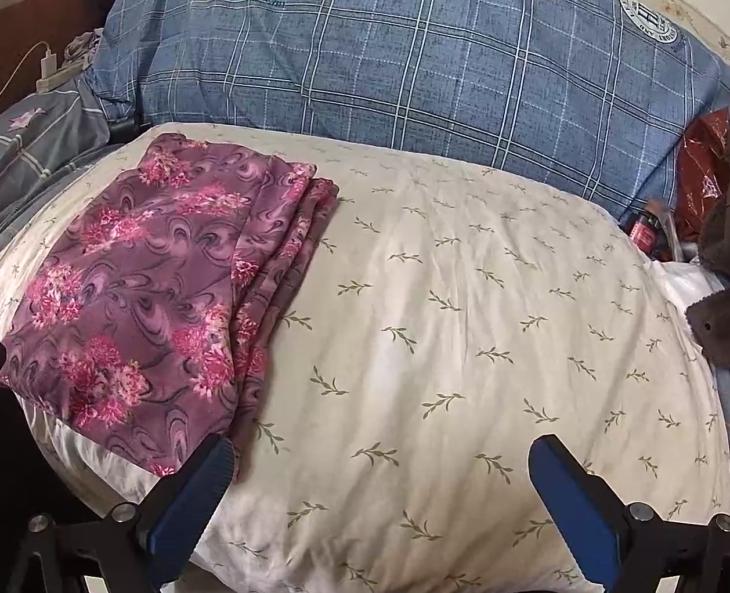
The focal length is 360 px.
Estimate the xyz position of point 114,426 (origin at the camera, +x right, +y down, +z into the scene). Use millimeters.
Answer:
(-149, 71, 162)

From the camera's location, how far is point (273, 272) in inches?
9.70

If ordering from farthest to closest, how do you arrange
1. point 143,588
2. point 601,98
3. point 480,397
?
point 601,98 > point 480,397 > point 143,588

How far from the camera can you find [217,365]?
18.9 cm

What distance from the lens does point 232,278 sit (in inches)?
8.76

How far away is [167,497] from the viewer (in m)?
0.067

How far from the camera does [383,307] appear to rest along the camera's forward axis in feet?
0.867

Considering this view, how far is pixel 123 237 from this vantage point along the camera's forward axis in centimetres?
22.9

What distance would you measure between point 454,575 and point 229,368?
0.180m

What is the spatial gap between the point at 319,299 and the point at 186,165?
7.96 inches

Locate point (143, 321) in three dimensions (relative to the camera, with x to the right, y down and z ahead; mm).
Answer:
(-138, 12, 192)

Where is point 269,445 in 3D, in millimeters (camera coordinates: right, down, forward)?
(-56, 86, 191)

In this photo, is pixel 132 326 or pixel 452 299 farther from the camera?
pixel 452 299

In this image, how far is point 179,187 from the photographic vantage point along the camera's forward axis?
287 millimetres

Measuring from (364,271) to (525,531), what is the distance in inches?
8.79

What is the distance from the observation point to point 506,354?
255 millimetres

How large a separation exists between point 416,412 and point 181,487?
164mm

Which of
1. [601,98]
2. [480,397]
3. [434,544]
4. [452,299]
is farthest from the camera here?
[601,98]

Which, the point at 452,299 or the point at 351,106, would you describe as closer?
the point at 452,299

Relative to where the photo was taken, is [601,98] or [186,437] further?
[601,98]

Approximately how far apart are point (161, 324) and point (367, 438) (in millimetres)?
144

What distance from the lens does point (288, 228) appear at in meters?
0.279

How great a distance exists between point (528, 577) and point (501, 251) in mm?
281
